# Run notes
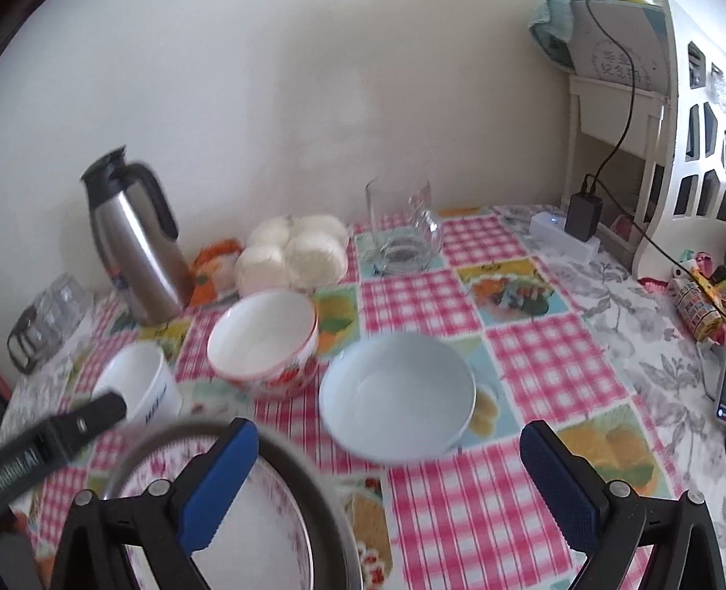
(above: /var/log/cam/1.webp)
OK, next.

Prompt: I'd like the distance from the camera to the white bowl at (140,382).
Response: about 30.5 cm

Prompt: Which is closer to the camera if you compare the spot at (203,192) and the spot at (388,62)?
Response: the spot at (388,62)

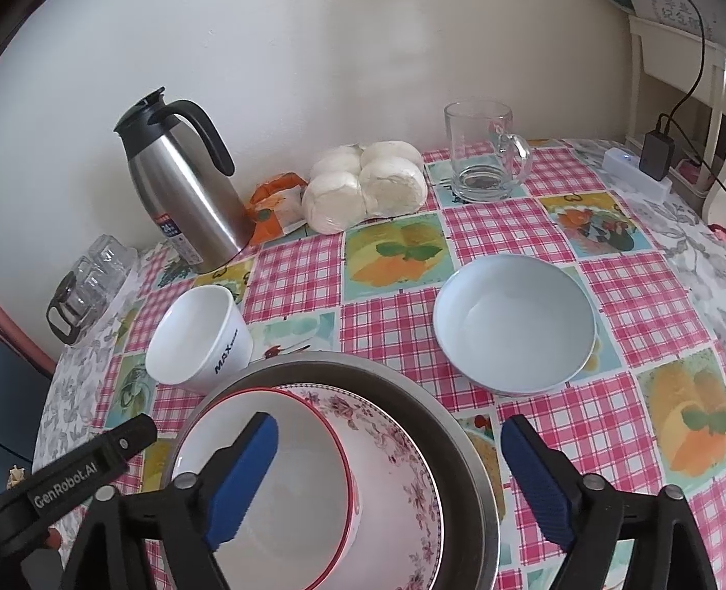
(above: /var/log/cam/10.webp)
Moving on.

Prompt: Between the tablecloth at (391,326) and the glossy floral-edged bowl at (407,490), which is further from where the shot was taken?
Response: the tablecloth

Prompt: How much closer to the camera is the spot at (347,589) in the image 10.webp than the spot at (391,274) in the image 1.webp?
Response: 29.4 cm

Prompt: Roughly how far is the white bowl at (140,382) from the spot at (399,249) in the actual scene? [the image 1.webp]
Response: about 37.0 cm

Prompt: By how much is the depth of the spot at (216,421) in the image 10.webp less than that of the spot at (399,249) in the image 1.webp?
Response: 23.9 cm

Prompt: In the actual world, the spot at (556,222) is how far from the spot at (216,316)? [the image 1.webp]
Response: about 52.5 cm

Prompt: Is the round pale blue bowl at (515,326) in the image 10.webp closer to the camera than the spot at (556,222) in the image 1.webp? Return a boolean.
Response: true

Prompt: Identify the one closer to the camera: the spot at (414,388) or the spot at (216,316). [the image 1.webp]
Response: the spot at (414,388)

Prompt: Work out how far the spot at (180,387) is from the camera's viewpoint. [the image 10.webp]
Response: about 23.7 cm

